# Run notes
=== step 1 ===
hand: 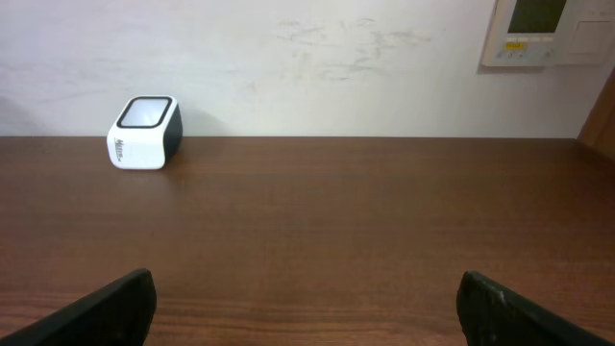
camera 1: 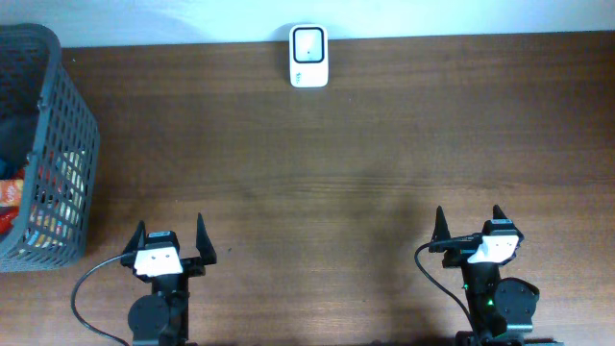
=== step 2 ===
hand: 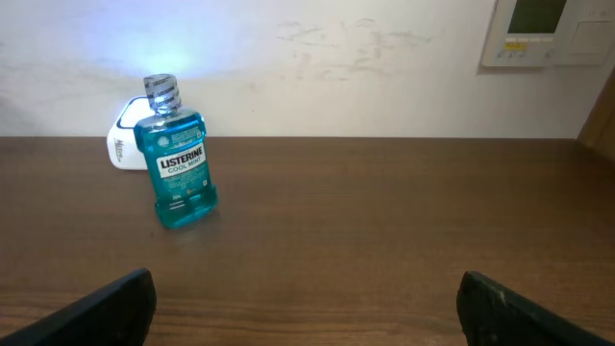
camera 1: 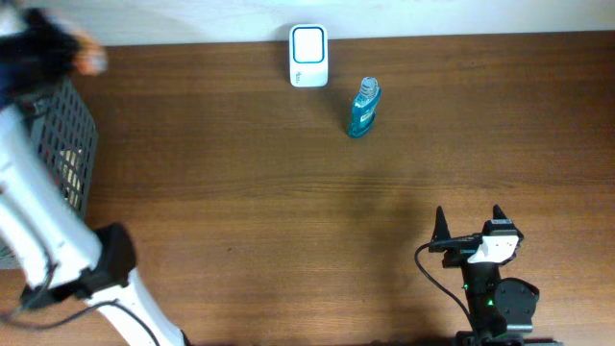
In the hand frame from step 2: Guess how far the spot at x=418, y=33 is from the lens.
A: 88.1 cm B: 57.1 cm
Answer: B
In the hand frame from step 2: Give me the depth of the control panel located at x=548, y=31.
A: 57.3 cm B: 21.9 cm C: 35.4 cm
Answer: A
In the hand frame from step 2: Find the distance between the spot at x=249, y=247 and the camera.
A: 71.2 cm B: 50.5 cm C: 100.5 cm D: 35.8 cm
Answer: D
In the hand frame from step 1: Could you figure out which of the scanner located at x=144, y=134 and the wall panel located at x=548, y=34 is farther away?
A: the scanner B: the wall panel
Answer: B
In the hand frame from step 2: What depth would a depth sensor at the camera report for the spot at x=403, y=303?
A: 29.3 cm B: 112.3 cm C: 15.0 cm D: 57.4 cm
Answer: A
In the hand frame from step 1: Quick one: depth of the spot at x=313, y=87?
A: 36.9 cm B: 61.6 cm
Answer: B
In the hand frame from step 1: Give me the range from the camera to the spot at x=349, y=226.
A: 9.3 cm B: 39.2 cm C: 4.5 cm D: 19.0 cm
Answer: B
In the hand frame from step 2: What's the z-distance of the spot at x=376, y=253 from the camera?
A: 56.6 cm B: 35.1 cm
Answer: B
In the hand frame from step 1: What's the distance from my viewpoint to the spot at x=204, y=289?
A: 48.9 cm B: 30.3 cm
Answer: B
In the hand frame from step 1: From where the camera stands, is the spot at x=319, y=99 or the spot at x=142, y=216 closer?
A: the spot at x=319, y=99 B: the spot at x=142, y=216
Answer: B
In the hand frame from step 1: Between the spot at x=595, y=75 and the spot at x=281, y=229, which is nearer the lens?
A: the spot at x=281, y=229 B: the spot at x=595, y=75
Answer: A
